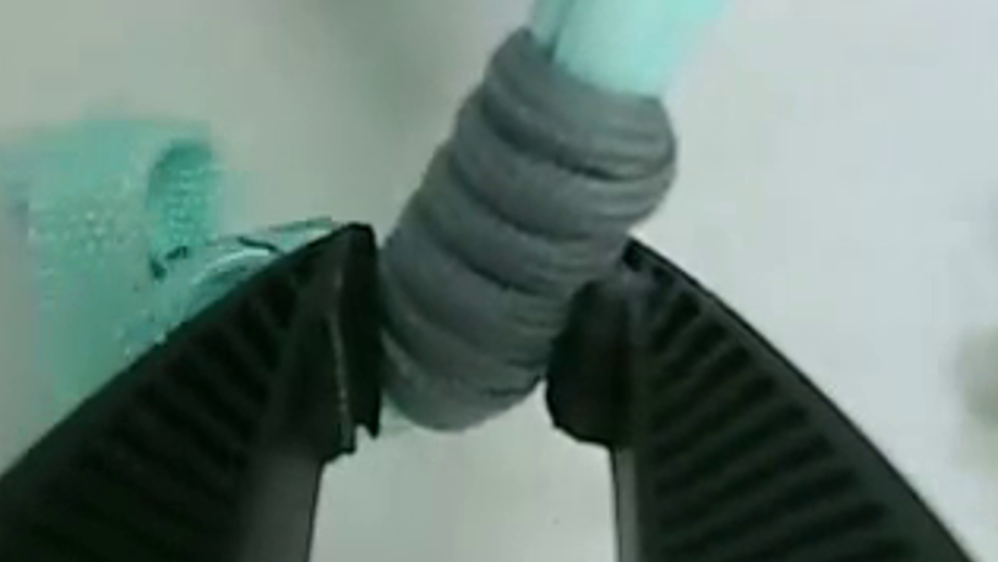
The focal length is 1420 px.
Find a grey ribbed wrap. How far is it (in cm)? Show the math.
Pixel: (529, 203)
Edges: (414, 192), (582, 286)
Span in pixels = √((582 - 414)² + (286 - 192)²) = 193 px
Actual span ≈ 1.7 cm
Depth = focal length · actual span / span in pixels = 1420 · 1.7 / 193 = 12.5 cm
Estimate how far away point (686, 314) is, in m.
0.123
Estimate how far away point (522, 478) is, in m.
0.166
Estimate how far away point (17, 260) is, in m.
0.175
